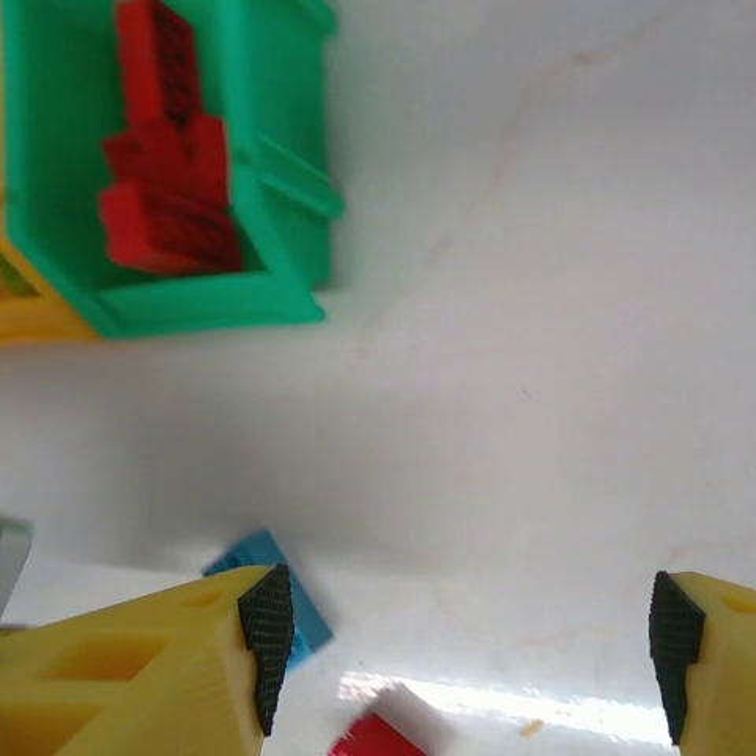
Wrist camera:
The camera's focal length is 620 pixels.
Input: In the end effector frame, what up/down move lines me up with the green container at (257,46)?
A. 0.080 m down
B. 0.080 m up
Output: B
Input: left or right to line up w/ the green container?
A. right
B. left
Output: B
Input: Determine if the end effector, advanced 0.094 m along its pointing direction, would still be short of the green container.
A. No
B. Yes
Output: B
